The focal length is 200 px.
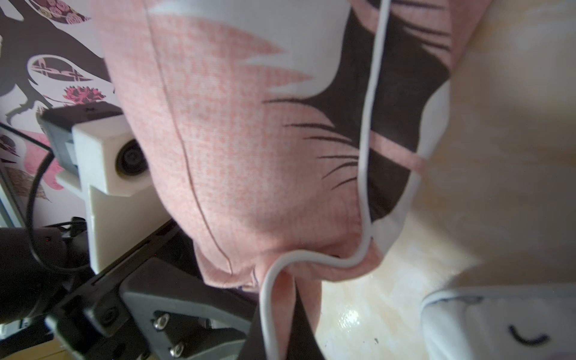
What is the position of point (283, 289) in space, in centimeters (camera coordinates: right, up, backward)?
(0.0, -3.7, -7.1)

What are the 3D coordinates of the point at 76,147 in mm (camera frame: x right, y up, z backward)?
(-93, 12, -91)

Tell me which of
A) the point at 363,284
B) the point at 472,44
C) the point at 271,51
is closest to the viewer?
the point at 271,51

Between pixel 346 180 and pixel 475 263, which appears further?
pixel 475 263

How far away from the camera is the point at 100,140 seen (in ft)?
0.278

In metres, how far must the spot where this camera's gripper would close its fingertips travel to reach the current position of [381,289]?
0.083

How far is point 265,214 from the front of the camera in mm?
70

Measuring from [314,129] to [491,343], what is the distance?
3.72 inches

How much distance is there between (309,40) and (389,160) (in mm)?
46

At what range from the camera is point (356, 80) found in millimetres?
65

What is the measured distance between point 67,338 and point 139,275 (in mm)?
37

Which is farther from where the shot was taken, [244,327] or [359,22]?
[244,327]

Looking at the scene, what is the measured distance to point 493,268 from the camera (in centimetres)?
9.0

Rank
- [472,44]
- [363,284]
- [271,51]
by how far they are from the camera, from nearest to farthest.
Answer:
[271,51] → [472,44] → [363,284]

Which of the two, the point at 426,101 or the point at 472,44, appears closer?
the point at 426,101

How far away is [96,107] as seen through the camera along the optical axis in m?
0.106

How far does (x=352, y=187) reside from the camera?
0.074 metres

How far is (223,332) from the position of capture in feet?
0.357

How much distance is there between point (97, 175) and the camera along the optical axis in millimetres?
91

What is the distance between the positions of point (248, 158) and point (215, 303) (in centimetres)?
7.2

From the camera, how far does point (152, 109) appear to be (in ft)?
0.197

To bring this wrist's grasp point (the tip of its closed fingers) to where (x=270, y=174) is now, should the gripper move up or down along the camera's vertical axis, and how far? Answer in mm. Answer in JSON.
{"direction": "up", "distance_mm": 51}

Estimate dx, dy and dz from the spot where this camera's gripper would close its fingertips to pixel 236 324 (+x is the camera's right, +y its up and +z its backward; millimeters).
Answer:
(-22, -13, 3)

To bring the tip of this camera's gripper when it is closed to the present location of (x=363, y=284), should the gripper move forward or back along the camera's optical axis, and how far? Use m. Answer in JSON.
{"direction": "forward", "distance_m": 0.056}

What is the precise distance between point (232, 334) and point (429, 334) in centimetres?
9.7

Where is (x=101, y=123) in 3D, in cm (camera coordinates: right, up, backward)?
(-8.5, 2.3, -9.4)

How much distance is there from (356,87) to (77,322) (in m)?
0.157
